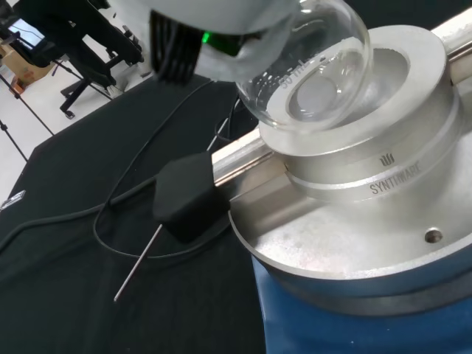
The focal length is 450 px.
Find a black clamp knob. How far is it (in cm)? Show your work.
Location: (188, 198)
Edge pixels: (152, 212), (217, 187)
Apparent size = √((217 - 152)² + (212 - 187)²) = 70 px
Actual size ≈ 3.1 cm
Depth = focal length × actual size / apparent size = 450 × 3.1 / 70 = 19.9 cm
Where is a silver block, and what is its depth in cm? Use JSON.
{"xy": [383, 169], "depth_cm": 16.3}
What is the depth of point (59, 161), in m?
0.64
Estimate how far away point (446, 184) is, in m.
0.16
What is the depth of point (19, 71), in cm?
405.4
